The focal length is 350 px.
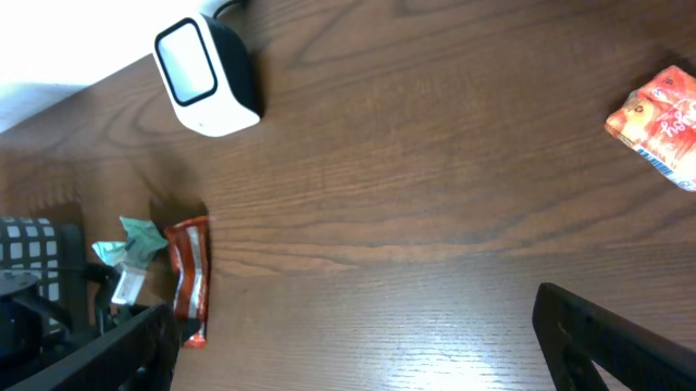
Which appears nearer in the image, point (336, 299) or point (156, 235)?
point (336, 299)

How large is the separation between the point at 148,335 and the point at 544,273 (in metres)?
0.303

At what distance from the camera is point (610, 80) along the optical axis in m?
0.277

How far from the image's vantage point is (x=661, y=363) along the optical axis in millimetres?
57

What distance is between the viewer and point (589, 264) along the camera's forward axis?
0.280m

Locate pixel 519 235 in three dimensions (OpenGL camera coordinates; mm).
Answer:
(151, -35, -303)

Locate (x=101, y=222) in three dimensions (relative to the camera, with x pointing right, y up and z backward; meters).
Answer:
(-0.406, -0.047, -0.585)

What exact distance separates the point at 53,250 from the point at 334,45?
1.778ft

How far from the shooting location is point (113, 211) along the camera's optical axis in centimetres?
57.0

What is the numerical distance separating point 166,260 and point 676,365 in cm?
55.1

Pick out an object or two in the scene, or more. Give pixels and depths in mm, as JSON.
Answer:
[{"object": "carton", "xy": [658, 120], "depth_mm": 240}]

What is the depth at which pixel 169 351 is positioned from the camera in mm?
87

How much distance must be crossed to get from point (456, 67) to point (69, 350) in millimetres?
476

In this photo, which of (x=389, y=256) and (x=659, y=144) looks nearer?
(x=659, y=144)

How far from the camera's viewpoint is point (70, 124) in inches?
25.13

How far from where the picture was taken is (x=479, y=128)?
0.320 metres

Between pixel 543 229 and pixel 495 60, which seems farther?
pixel 495 60

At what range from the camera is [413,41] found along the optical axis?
350 millimetres
